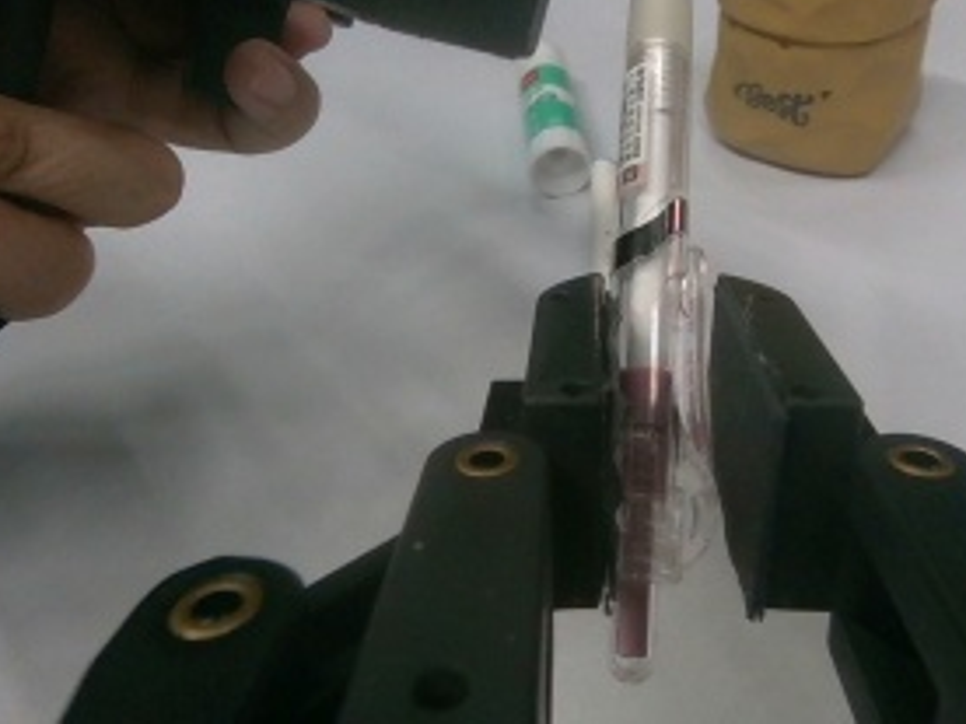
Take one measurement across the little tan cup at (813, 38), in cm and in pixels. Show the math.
Physical size: about 7.4 cm
Endpoints: (720, 20), (922, 59)
Size in pixels = sqrt((922 - 720)^2 + (59 - 20)^2) = 206 px
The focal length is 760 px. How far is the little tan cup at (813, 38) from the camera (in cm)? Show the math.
Depth = focal length * physical size / size in pixels = 760 * 7.4 / 206 = 27.3 cm
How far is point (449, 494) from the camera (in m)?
0.065
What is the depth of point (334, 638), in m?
0.062
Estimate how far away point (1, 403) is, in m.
0.277
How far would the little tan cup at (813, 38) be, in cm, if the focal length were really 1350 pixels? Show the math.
Depth = focal length * physical size / size in pixels = 1350 * 7.4 / 206 = 48.5 cm
